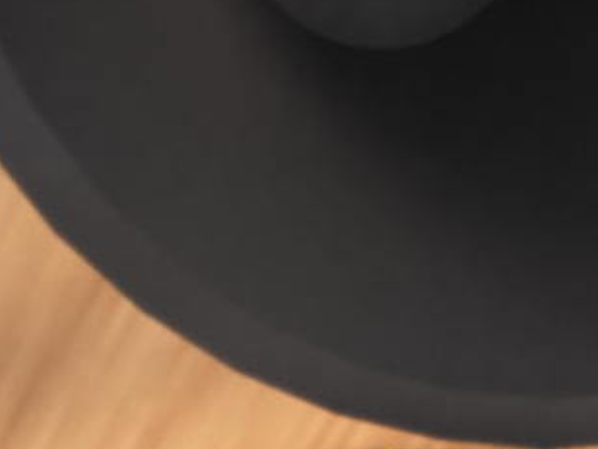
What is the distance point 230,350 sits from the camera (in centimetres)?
4.1

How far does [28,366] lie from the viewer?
0.128 meters

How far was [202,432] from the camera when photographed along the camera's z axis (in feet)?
0.437

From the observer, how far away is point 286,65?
8.5 cm

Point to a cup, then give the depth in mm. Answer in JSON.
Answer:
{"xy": [449, 111], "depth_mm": 85}

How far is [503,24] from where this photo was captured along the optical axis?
0.101m

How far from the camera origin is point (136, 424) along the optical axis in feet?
0.434
